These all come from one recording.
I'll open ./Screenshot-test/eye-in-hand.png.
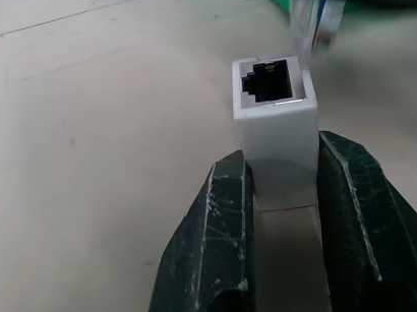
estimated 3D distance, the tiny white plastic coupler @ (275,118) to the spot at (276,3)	110 mm
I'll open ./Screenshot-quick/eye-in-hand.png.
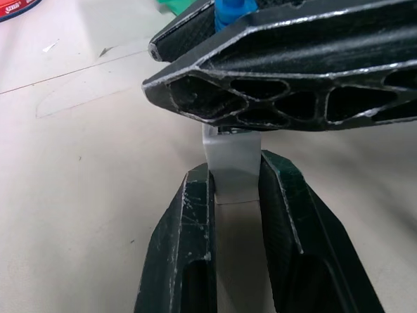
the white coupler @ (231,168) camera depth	89 mm
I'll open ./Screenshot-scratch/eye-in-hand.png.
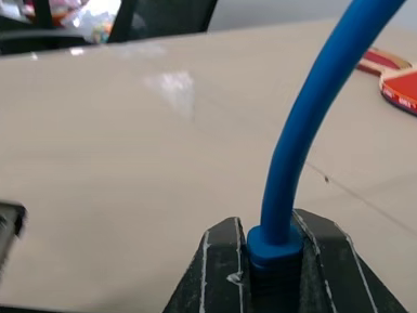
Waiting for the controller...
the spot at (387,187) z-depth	258 mm
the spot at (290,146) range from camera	70 mm
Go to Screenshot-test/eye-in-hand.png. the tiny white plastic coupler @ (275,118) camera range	81 mm
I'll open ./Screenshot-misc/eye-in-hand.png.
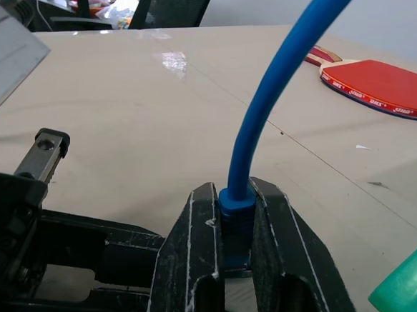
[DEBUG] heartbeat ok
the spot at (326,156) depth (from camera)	229 mm
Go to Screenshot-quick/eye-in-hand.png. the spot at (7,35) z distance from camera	231 mm
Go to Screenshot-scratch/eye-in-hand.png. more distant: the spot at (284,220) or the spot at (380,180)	The spot at (380,180)
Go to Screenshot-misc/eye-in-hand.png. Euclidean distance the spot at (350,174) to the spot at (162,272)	192 mm
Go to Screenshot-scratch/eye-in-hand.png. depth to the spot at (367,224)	226 mm
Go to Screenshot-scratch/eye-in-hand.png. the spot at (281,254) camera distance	77 mm
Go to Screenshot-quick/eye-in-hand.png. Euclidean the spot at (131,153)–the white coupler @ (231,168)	56 mm
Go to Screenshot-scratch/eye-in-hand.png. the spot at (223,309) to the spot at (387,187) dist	223 mm
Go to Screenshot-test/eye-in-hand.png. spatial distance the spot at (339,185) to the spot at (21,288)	79 mm
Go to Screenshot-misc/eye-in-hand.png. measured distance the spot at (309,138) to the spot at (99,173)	175 mm
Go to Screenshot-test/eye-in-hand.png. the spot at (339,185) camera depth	72 mm
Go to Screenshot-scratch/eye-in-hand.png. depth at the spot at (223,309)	63 mm
